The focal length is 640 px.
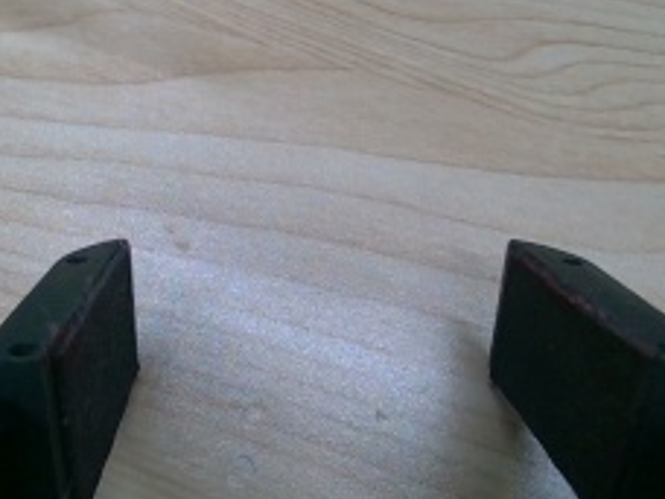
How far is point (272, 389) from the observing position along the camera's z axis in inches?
4.20

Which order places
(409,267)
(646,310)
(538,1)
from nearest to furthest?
(646,310) < (409,267) < (538,1)

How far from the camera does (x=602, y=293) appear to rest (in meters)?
0.08

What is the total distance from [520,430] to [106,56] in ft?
0.38

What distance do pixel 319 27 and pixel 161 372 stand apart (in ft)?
0.30

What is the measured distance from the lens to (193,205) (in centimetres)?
12.4

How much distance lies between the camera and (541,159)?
0.453ft

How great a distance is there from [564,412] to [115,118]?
10.3 cm

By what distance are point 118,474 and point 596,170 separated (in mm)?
110

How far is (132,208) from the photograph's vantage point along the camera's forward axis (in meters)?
0.12

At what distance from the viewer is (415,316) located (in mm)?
117

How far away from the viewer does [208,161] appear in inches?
5.10

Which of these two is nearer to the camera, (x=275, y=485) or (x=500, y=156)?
(x=275, y=485)

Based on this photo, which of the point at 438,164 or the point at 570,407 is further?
the point at 438,164

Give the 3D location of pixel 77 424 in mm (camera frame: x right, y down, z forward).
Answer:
(-28, 19, 67)

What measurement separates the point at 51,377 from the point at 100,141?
0.259 ft

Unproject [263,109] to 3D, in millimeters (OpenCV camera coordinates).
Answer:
(-15, -30, 138)

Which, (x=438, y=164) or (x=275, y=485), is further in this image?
(x=438, y=164)

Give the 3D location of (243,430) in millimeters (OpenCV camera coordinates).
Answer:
(-15, 30, 103)

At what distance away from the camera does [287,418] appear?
105mm

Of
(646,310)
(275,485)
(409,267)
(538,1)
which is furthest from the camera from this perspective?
(538,1)

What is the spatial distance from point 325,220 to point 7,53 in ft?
0.28

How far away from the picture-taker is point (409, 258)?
0.12 metres
